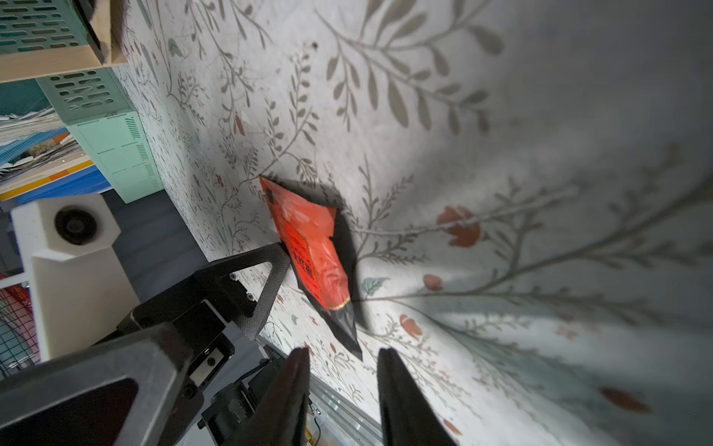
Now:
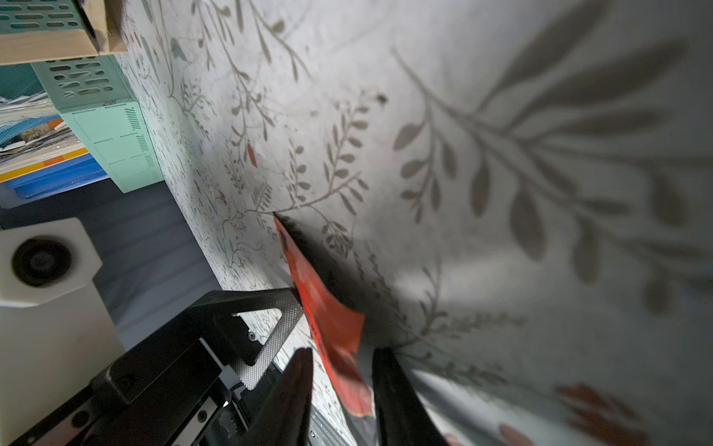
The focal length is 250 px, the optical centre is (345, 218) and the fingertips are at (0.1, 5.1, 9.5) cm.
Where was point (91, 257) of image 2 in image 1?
[111, 225]
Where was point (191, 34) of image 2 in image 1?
[185, 31]
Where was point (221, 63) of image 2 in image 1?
[210, 50]
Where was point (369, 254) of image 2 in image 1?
[327, 174]
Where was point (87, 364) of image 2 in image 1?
[112, 315]
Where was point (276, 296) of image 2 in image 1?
[266, 250]
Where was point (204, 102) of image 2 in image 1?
[198, 89]
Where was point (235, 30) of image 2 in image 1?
[219, 19]
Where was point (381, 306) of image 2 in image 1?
[342, 219]
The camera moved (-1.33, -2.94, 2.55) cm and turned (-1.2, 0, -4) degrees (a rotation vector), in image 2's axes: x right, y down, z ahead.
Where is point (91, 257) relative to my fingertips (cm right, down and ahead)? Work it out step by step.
Match in image 1: (111, 225)
Lens distortion: small
Corrected for the turn = (111, 225) rotated by (1.2, 0, 4) degrees = (111, 203)
Shift in y = 203 - 257 = -54 px
Pixels from centre = 203 - 218 = -15 px
Depth = (focal length * move down - pixels from centre * move ahead) / shift = (250 * (-2.94) - (-15) * 2.55) / (-54) = (-735 - (-38.25)) / (-54) = -696.75 / (-54) = 12.9 cm
Right of the camera = (x - centre x) * depth / focal length = (91 - 345) * 12.9 / 250 = -13.1 cm
Down from the camera = (y - centre y) * depth / focal length = (257 - 218) * 12.9 / 250 = 2.0 cm
Offset = (right, down, depth) - fingertips = (-13.1, 2.0, 12.9) - (0.1, 5.1, 9.5) = (-13.2, -3.1, 3.4) cm
Between the fingers? no
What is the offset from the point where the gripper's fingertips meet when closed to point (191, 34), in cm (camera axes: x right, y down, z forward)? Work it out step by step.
Match in image 1: (185, 31)
Lens distortion: small, but non-square pixels can throw off triangulation
Depth ~ 11.3 cm
Right of the camera ~ -7.0 cm
Down from the camera ~ -7.8 cm
Offset = (right, down, depth) - fingertips = (-7.0, -7.8, 11.3) - (0.1, 5.1, 9.5) = (-7.1, -12.9, 1.8) cm
Between the fingers? no
